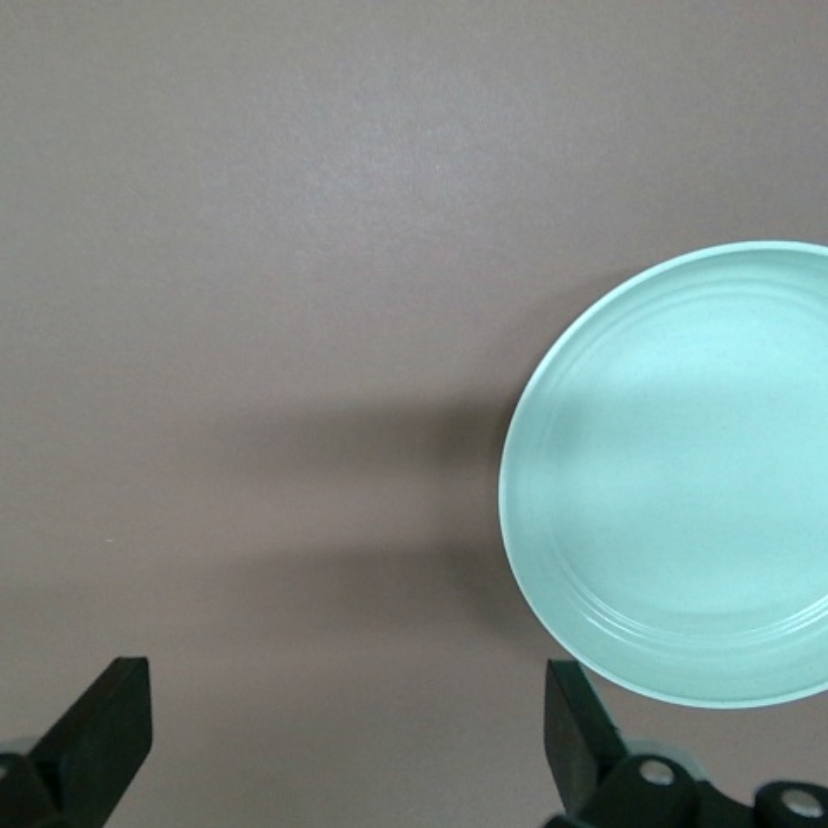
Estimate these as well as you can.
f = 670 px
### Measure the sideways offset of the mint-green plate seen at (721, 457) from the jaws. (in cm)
15.4cm right, more or less.

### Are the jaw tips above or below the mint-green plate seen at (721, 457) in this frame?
In the frame, the jaw tips are below the mint-green plate seen at (721, 457).

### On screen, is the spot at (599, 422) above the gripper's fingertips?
Yes.

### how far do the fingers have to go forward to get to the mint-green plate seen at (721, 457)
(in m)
The mint-green plate seen at (721, 457): 0.129m.

